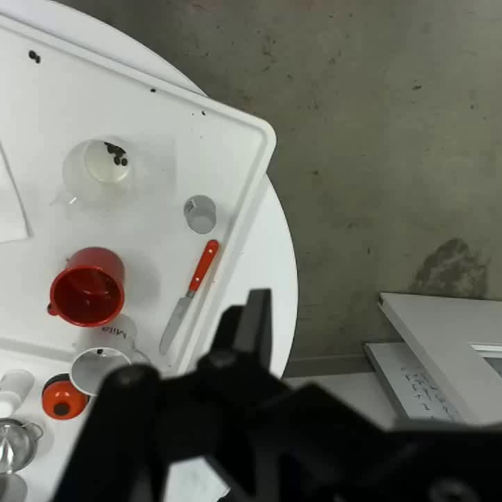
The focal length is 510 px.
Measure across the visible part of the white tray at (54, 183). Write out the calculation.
Actual size: about 43.7 cm
Endpoints: (30, 355), (75, 45)
Size in the image = sqrt((75 - 30)^2 + (355 - 45)^2) = 313 px
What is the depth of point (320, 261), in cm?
163.4
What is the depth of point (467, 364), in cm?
132.1
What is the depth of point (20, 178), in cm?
66.6
